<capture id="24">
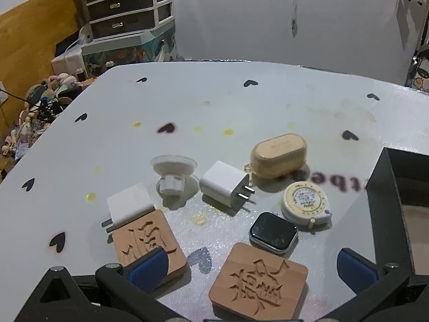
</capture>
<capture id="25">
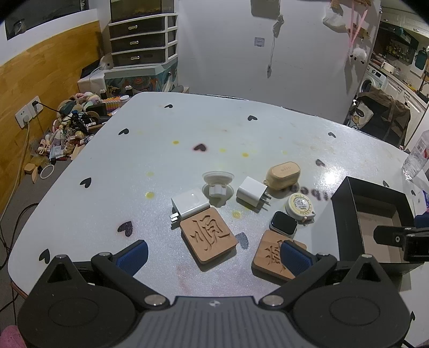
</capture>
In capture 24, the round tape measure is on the right.
